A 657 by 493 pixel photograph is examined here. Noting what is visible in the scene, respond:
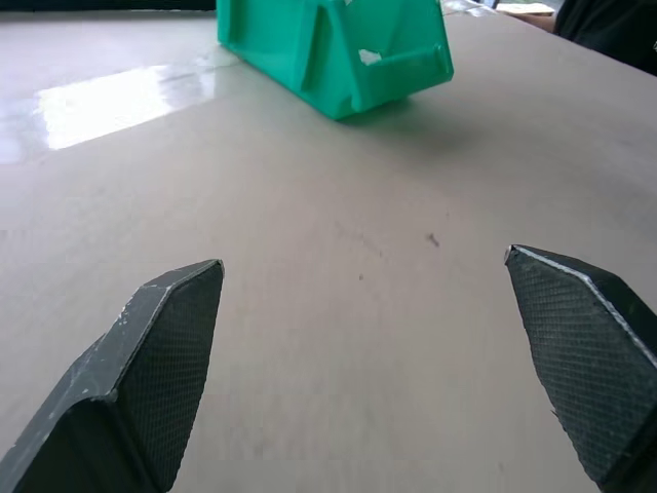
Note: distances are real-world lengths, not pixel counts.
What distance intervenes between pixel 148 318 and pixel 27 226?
14.3 centimetres

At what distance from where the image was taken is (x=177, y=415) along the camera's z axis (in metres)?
0.073

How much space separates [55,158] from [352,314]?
0.170 m

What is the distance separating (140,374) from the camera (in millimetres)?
62

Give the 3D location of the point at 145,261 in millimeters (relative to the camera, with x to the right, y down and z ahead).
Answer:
(-78, 6, 171)

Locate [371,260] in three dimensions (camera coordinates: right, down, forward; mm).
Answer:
(21, 7, 203)

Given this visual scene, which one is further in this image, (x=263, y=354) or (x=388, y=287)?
(x=388, y=287)

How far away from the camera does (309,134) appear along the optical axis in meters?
0.278

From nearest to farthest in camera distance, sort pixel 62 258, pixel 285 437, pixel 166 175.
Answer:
pixel 285 437, pixel 62 258, pixel 166 175

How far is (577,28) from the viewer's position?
2.832 ft

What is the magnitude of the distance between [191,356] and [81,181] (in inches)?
6.29

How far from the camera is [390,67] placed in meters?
0.281

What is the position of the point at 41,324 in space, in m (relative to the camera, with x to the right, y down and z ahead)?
(-0.101, 0.027, 0.141)

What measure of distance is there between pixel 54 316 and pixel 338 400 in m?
0.106

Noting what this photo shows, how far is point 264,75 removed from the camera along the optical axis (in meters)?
0.328

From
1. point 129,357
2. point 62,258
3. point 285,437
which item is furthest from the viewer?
point 62,258

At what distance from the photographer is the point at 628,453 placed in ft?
0.206

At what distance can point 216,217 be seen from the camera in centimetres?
20.0

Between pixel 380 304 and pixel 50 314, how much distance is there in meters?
0.129

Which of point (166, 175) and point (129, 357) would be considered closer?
point (129, 357)

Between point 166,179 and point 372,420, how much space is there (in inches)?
6.17

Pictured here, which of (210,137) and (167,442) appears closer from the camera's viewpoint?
(167,442)

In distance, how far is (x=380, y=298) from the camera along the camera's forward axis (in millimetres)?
186
